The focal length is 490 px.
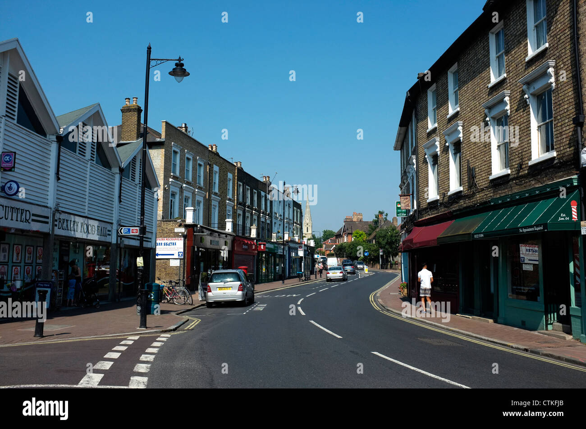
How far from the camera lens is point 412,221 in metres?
27.5

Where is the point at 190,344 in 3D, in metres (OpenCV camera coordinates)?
(-2.35, 3.00, 11.20)

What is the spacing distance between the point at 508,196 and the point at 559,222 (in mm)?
3425

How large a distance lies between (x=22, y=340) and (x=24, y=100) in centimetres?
882

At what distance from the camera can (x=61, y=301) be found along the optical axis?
1873 cm

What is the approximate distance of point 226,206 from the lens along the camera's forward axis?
1699 inches

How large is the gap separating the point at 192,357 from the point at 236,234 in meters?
35.5

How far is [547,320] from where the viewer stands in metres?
13.5

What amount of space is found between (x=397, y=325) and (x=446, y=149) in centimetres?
892

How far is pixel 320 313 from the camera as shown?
19.4 meters

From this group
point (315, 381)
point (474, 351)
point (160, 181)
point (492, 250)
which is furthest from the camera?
point (160, 181)

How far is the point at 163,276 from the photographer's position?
1264 inches

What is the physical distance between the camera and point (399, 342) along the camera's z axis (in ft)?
38.2

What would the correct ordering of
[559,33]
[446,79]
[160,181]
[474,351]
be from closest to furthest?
[474,351] → [559,33] → [446,79] → [160,181]

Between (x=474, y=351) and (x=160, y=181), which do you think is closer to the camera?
(x=474, y=351)

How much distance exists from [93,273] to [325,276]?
54.1 metres

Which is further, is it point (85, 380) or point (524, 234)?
point (524, 234)

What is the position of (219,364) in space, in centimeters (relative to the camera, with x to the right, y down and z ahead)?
(-130, 266, 862)

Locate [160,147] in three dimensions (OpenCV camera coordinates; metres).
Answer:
(-8.79, -4.46, 32.38)

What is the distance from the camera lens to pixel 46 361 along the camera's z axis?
8.77 meters

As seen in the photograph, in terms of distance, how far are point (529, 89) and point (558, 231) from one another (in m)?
4.32

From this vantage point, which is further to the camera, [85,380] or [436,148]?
[436,148]

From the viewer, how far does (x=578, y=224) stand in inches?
457
